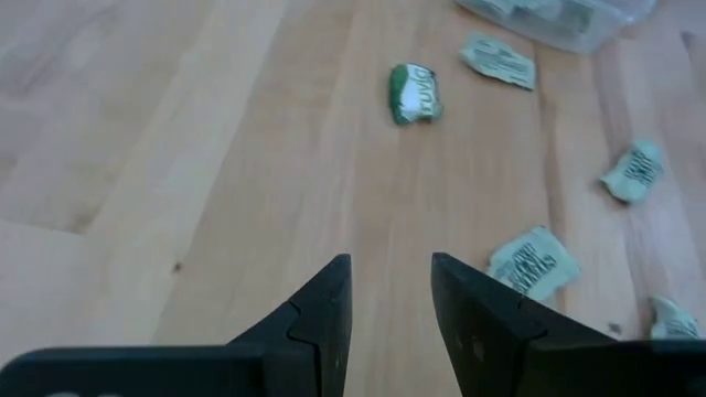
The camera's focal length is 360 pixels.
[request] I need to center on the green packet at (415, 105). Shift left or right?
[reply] right
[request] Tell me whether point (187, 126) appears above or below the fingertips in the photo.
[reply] above
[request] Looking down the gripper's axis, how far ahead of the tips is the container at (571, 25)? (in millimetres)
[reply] approx. 202 millimetres
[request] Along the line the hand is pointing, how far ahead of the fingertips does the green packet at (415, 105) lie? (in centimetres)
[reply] approx. 13.0 centimetres
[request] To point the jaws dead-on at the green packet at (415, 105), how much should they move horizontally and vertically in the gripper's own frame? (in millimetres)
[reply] right 26 millimetres and up 36 millimetres
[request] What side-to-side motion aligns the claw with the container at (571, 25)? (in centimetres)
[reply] right 15.3 centimetres
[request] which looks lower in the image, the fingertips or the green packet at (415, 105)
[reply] the fingertips
